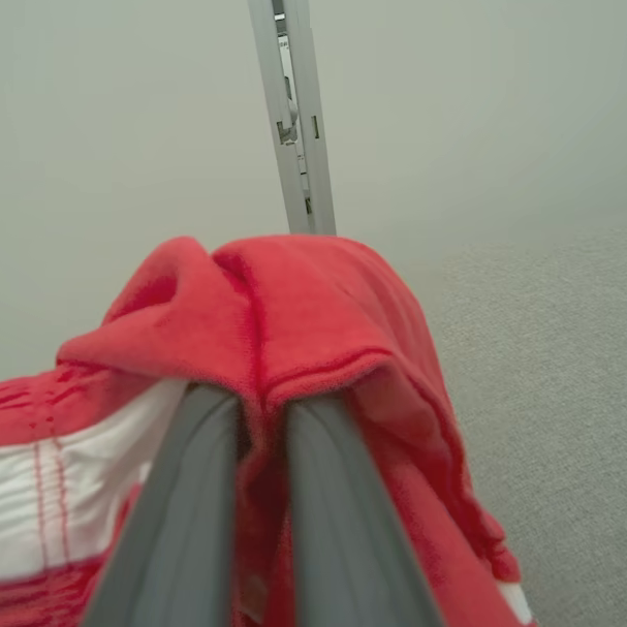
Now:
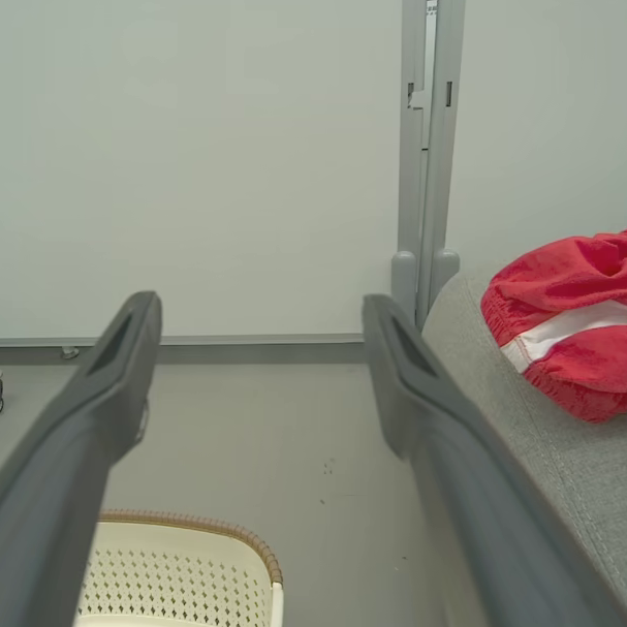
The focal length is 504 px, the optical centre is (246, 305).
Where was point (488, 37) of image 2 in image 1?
[340, 71]
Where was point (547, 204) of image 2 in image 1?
[424, 213]
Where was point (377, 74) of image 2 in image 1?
[246, 117]
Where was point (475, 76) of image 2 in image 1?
[336, 108]
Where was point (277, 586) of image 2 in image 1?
out of view
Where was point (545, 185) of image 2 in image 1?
[418, 196]
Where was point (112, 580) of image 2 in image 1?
out of view
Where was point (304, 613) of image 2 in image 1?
out of view
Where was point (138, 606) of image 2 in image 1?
out of view
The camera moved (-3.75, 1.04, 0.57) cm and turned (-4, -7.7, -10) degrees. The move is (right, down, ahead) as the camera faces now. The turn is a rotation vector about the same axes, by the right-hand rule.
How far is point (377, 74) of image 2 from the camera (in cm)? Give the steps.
Same point in image 1: (246, 117)
Lens distortion: small
Without the rotation = (246, 117) rotated by (4, 7.7, 10) degrees = (352, 82)
Shift in x = 352 − 377 = -25 px
Pixels from centre = 352 − 246 = 106 px
Depth = (focal length × move right − pixels from centre × move ahead) / shift = (504 × (-3.75) − 106 × 0.57) / (-25) = (-1890 − 60.42) / (-25) = -1950.42 / (-25) = 78.0 cm
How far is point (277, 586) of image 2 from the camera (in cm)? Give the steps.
Same point in image 1: out of view, so can't triangulate
Estimated depth ≈ 46.2 cm
